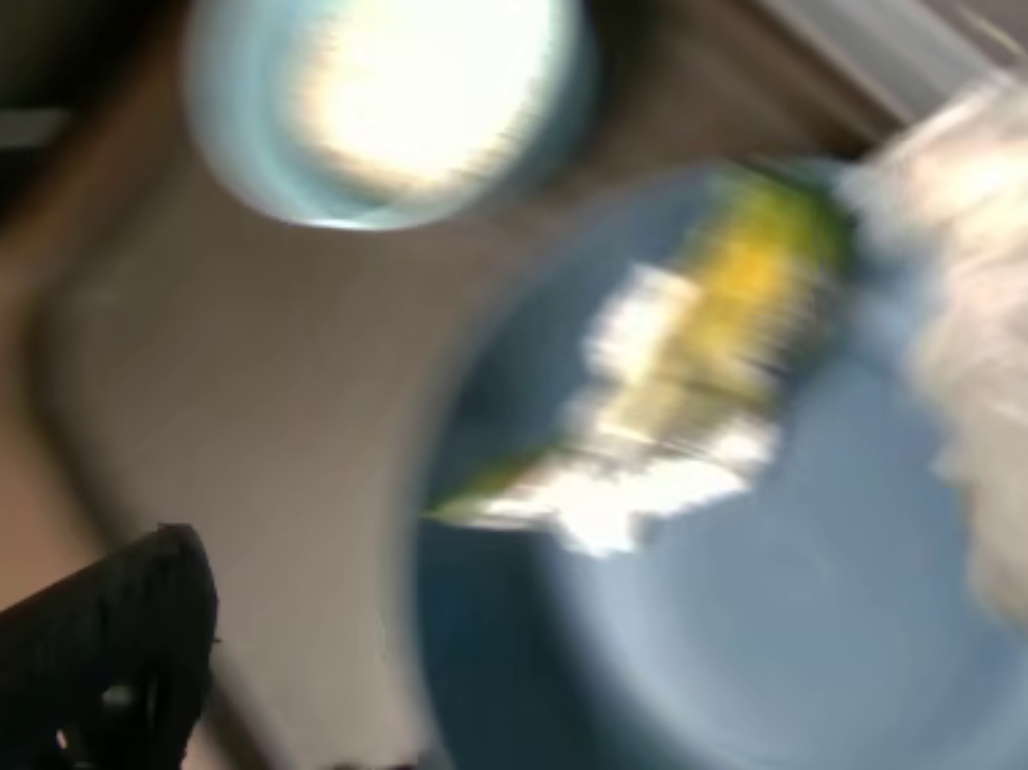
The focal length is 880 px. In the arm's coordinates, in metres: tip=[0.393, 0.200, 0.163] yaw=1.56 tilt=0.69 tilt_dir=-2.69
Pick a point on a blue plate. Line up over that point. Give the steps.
Blue plate: pixel (798, 611)
Spot straight below the gripper: (831, 498)
Gap right in the image: about -0.011 m
Gap up in the image: about -0.031 m
Image right, in the arm's axes = (cos(yaw), sin(yaw)) = (cos(1.56), sin(1.56)) = (0.011, 1.000)
Image up, in the arm's axes = (-sin(yaw), cos(yaw)) = (-1.000, 0.011)
Move = gap right * image right + gap up * image up = -0.011 * (0.011, 1.000) + (-0.031) * (-1.000, 0.011) = (0.031, -0.011) m
New position = tip + move = (0.393, 0.200) + (0.031, -0.011) = (0.424, 0.189) m
Length of the move = sqrt(0.031^2 + (-0.011)^2) = 0.033 m
Lined up before the move (within 0.02 m)? 0.033 >= 0.02, so no
